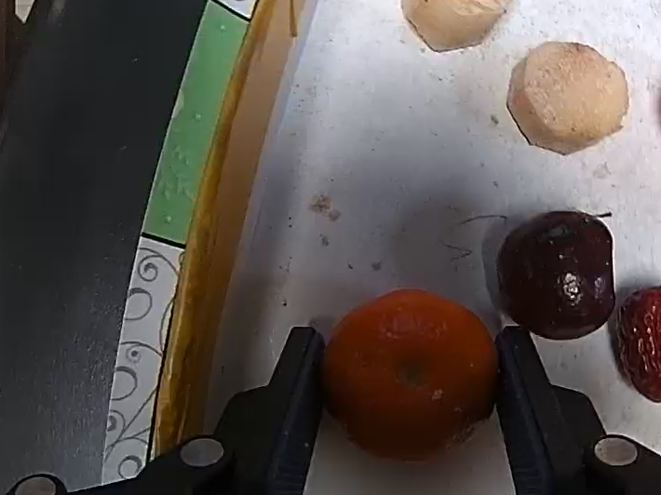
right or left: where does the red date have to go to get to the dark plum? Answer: Left.
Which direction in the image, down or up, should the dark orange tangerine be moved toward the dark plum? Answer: Up.
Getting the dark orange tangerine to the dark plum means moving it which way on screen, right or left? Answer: Right.
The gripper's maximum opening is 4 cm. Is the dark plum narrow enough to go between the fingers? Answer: Yep.
